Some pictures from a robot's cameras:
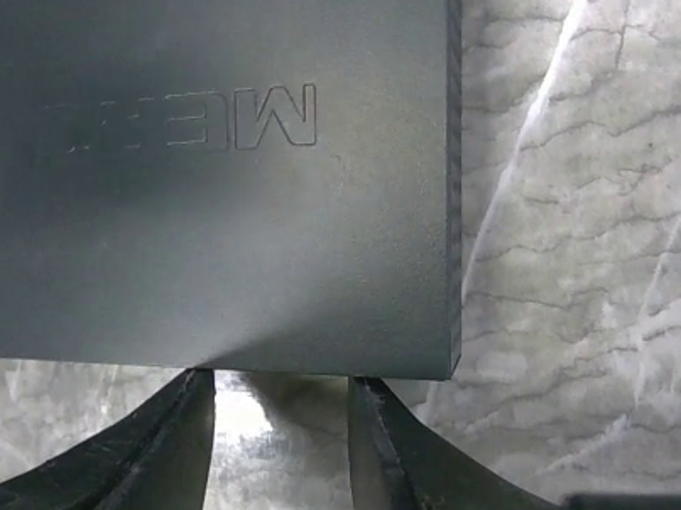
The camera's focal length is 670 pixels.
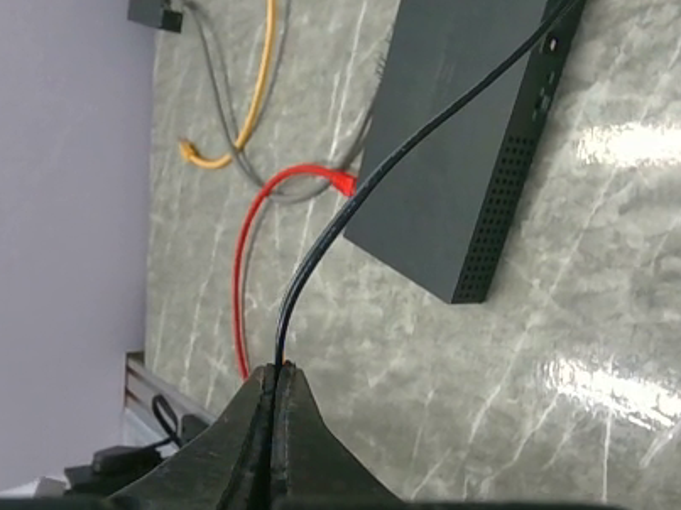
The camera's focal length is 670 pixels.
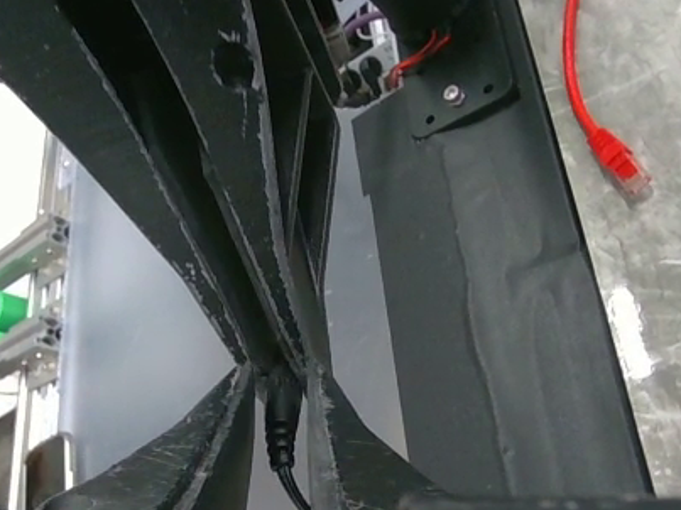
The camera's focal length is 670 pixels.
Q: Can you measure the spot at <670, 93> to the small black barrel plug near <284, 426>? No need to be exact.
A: About 30 centimetres apart.
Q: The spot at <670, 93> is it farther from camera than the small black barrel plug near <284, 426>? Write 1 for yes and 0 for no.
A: 1
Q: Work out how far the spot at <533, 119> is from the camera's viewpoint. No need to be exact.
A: About 39 centimetres.
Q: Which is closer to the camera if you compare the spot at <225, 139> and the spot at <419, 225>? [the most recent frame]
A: Closer: the spot at <225, 139>
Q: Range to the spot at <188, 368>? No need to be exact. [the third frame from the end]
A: About 14 centimetres.
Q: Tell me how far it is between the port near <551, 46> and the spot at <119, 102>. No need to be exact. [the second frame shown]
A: Roughly 59 centimetres.
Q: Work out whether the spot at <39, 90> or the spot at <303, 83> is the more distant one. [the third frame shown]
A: That would be the spot at <303, 83>.
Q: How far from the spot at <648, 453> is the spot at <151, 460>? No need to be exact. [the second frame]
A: roughly 37 centimetres
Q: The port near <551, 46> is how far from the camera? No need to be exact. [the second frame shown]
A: The depth is 31 centimetres.
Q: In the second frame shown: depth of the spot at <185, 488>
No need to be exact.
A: The camera is 8 centimetres from the spot at <185, 488>.
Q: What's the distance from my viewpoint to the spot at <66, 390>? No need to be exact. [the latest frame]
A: It's roughly 63 centimetres from the lens.
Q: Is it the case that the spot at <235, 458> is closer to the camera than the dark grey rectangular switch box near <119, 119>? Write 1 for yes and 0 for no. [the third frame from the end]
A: 0
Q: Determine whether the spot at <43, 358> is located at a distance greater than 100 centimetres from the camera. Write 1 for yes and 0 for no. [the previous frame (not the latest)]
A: 0
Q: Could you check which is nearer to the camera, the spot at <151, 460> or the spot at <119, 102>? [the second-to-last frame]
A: The nearer one is the spot at <151, 460>.
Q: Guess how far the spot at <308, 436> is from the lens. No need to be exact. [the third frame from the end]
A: 15 centimetres.
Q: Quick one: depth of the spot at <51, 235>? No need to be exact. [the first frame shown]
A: I'd say 14 centimetres.
